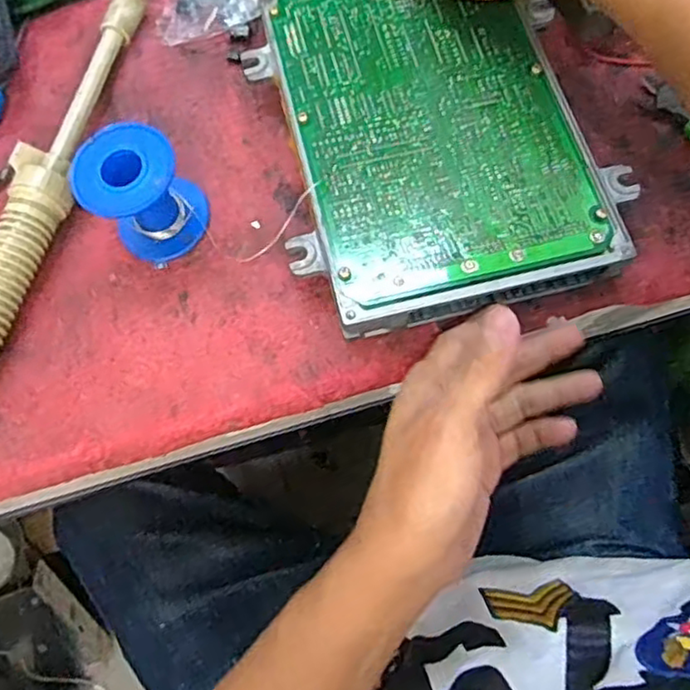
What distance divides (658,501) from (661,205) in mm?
299

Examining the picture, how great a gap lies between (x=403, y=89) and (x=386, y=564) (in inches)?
10.69

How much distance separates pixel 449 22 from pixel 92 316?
28.2 cm

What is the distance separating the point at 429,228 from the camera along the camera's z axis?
360 millimetres

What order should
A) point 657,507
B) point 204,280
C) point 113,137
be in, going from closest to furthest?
point 113,137, point 204,280, point 657,507

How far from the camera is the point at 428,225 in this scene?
1.184 feet

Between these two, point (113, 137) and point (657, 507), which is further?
point (657, 507)

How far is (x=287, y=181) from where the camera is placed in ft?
1.322

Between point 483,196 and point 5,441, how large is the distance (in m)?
0.287

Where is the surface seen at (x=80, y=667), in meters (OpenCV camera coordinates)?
(-0.374, 0.457, 0.977)

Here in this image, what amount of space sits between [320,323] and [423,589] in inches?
5.94

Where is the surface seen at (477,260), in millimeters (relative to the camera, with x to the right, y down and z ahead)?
(71, -45, 352)

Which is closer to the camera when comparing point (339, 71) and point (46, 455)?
point (46, 455)

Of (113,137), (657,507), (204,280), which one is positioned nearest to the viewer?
(113,137)

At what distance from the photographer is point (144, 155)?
0.344 meters

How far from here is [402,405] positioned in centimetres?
30.6

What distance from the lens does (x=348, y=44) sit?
1.344 feet

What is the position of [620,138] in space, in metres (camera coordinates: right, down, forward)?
(0.177, -0.133, 0.416)

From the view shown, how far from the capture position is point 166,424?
1.190 ft

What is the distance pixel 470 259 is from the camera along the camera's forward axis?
0.352 meters

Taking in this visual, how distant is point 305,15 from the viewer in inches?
16.50

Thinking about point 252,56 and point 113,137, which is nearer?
point 113,137

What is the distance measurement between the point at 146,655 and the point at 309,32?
1.678 ft
